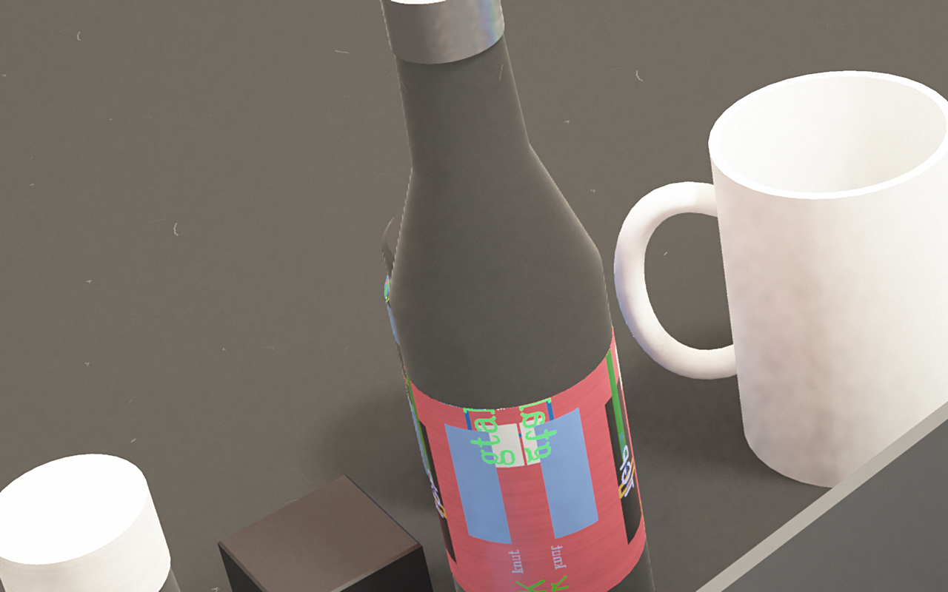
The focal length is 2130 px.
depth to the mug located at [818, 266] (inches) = 26
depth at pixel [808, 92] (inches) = 28
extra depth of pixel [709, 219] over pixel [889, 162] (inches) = 6
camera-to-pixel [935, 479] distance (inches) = 21
